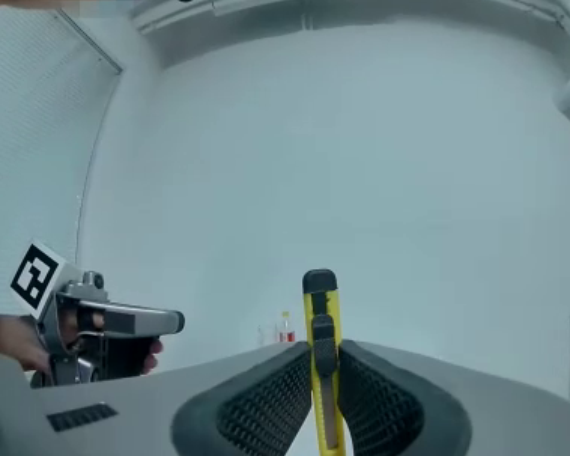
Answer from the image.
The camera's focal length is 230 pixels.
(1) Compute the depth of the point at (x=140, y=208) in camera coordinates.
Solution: I'd estimate 124.2 centimetres.
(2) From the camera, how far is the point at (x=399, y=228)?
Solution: The point at (x=399, y=228) sits about 89.5 centimetres away.
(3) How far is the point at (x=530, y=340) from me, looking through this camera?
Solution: I'd say 62.2 centimetres.
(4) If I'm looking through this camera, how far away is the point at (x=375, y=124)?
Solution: Maybe 100.3 centimetres.
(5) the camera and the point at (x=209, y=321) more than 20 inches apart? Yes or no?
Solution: yes
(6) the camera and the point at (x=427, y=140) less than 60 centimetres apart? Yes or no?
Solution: no
